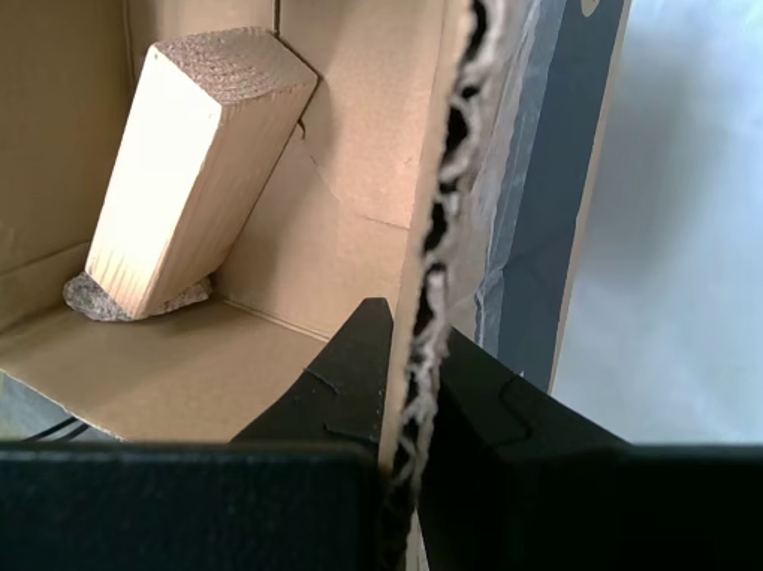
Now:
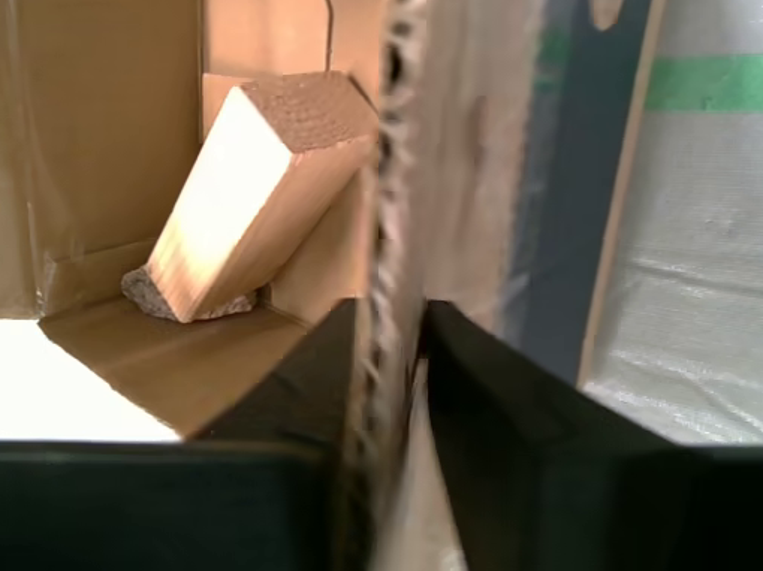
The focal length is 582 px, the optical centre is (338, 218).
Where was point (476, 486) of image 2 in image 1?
on the gripper
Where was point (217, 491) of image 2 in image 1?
on the gripper
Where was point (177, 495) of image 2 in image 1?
on the gripper
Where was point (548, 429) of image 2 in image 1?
on the gripper
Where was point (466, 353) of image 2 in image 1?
on the gripper
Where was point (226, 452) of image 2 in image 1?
on the gripper
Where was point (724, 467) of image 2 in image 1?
on the gripper
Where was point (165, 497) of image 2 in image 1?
on the gripper
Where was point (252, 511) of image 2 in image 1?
on the gripper
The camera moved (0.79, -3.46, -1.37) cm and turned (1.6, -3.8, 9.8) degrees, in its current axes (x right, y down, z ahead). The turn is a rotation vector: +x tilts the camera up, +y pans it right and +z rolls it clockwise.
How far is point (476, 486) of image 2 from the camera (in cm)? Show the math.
In image 1: it moves with the camera, so can't triangulate
Depth by eye ≈ 7.2 cm
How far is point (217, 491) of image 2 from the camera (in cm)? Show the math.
In image 1: it moves with the camera, so can't triangulate
Depth by eye ≈ 3.4 cm
